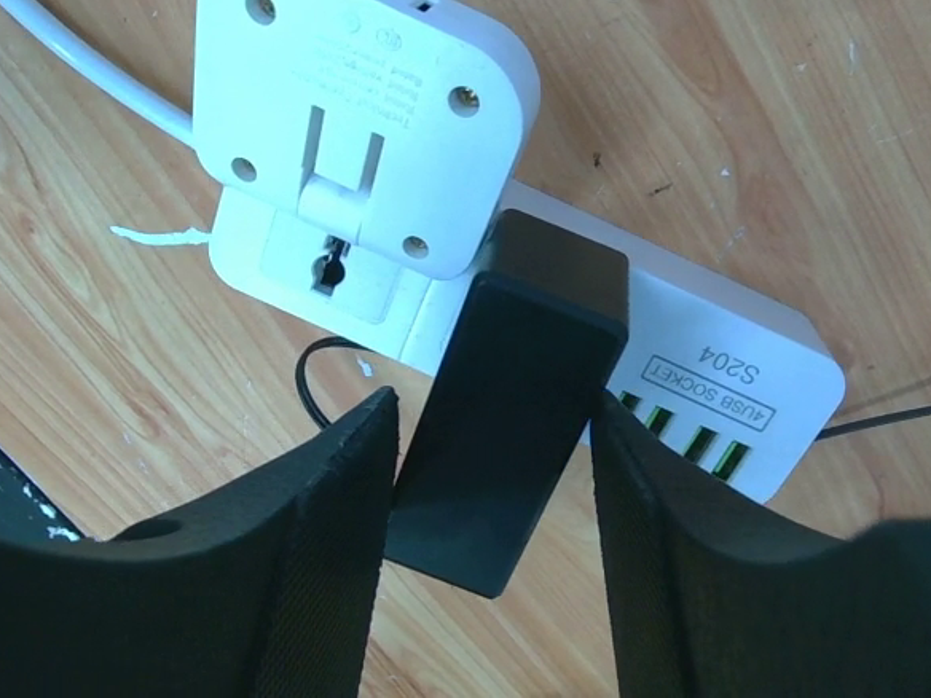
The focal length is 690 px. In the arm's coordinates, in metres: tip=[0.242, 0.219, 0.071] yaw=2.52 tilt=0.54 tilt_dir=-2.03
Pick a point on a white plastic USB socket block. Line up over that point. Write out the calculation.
White plastic USB socket block: at (370, 88)
Spot straight below the gripper: (494, 401)
Gap right in the picture ≈ -0.022 m
Gap up in the picture ≈ 0.064 m
Picture right, in the arm's axes = (cos(yaw), sin(yaw)) = (cos(2.52), sin(2.52)) = (-0.813, 0.582)
Picture up, in the arm's axes = (-sin(yaw), cos(yaw)) = (-0.582, -0.813)
Move = gap right · picture right + gap up · picture up = -0.022 · (-0.813, 0.582) + 0.064 · (-0.582, -0.813) = (-0.019, -0.065) m
New position = tip + move = (0.242, 0.219) + (-0.019, -0.065) = (0.223, 0.154) m
Distance to move = √((-0.019)² + (-0.065)²) = 0.068 m
Lined up already (within 0.02 m)? 0.068 ≥ 0.02, so no
